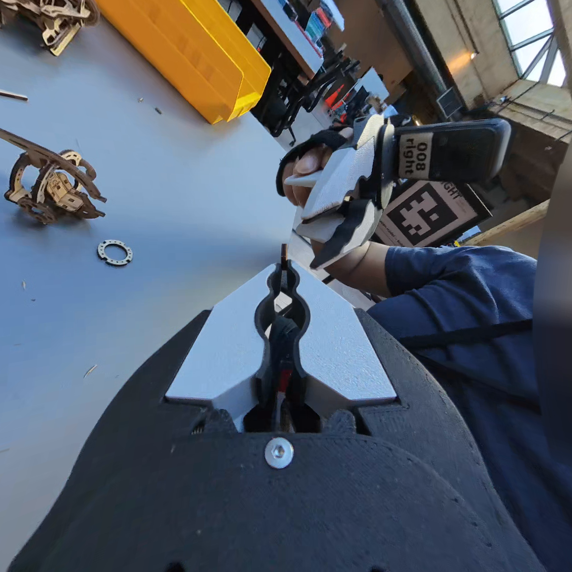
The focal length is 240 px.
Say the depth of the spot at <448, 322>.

It's about 12.1 in away.

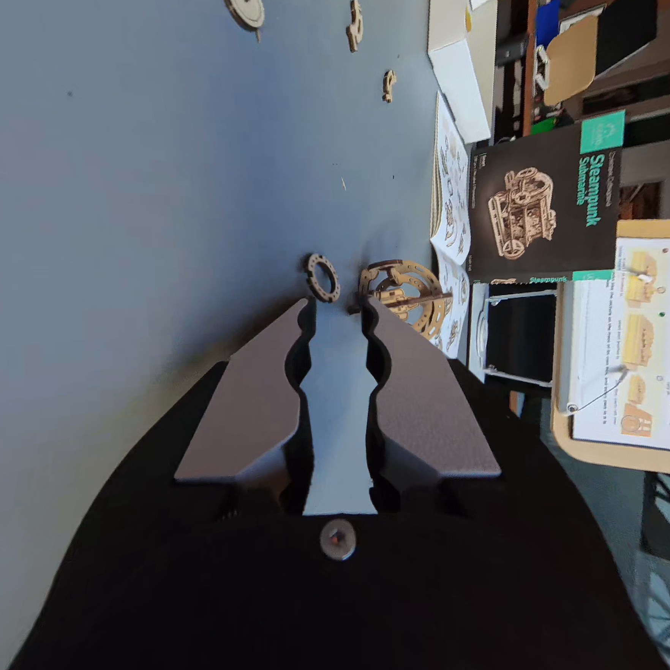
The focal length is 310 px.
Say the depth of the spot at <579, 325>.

It's about 16.2 in away.

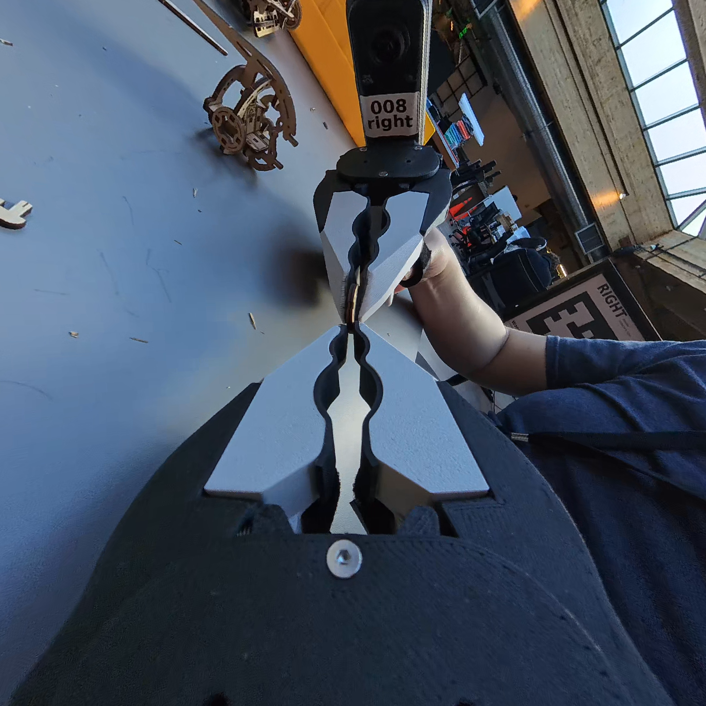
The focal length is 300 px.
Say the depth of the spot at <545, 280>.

It's about 107.7 in away.

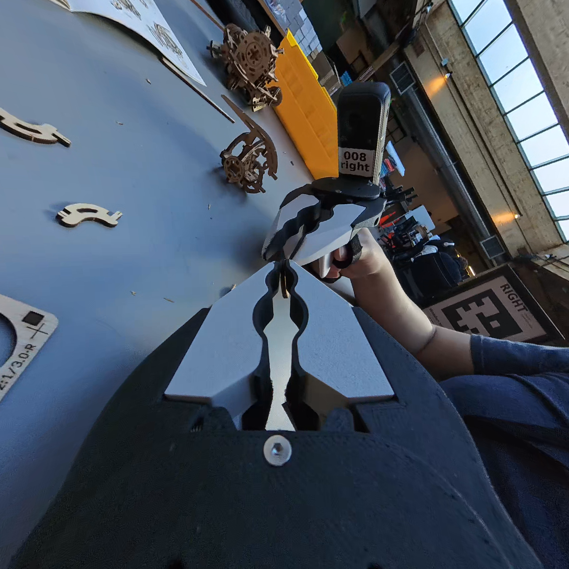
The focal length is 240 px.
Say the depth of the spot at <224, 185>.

It's about 9.1 in away.

